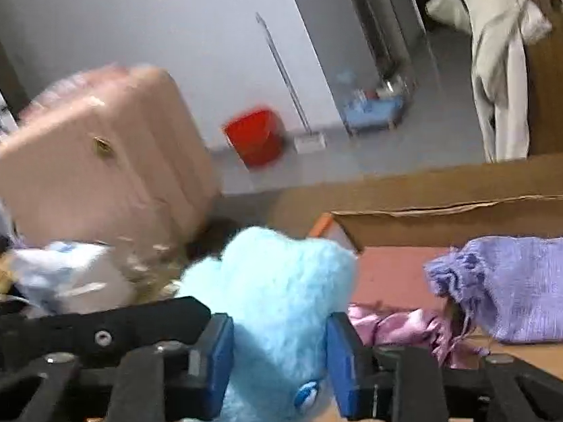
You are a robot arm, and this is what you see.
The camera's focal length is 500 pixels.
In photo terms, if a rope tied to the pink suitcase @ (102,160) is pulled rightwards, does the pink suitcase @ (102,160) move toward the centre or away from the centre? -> toward the centre
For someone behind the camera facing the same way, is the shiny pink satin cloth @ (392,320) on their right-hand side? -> yes
